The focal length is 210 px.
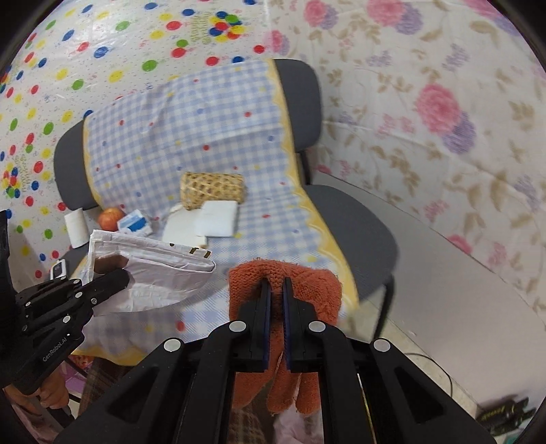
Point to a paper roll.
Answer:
(75, 227)

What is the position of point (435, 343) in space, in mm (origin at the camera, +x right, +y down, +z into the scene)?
(509, 350, 454)

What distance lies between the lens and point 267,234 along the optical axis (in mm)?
365

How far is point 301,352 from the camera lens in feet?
0.22

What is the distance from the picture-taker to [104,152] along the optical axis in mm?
395

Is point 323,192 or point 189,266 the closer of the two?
point 189,266

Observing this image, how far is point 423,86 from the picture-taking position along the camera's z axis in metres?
0.27

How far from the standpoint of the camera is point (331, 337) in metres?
0.07

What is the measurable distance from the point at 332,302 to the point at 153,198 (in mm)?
524

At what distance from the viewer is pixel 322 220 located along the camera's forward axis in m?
0.37

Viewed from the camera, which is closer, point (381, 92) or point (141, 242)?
point (141, 242)

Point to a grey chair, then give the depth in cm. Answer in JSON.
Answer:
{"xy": [351, 219], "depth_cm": 36.5}

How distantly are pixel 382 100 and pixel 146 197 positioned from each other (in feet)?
2.12

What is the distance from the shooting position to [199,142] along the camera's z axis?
1.505 ft

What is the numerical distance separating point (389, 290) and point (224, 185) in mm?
377

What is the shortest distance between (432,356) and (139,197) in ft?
3.39

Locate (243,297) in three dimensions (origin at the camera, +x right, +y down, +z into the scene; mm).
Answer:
(-21, 42, 132)

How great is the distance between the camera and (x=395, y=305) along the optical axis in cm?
60.2

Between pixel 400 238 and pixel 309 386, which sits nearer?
pixel 309 386

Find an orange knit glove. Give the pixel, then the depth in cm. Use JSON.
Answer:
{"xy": [306, 287], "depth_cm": 13.6}
